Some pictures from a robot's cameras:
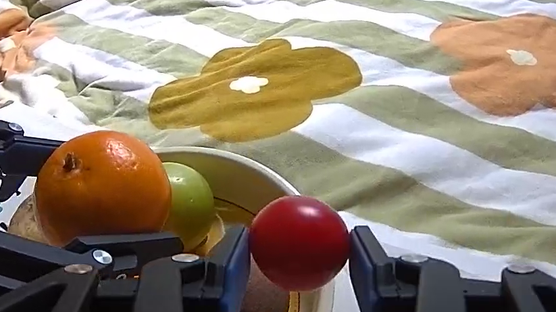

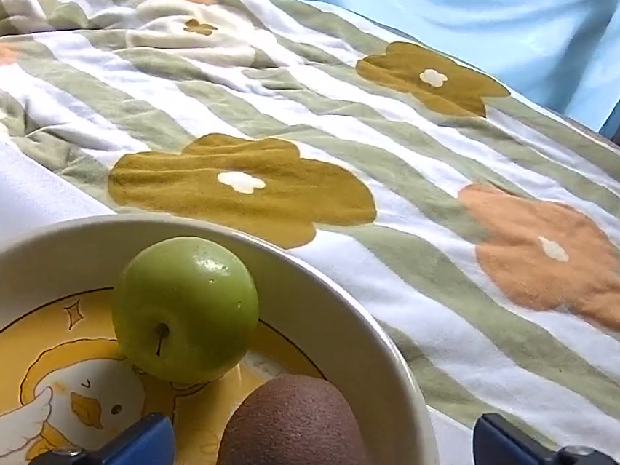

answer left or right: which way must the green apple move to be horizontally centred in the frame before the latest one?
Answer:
right
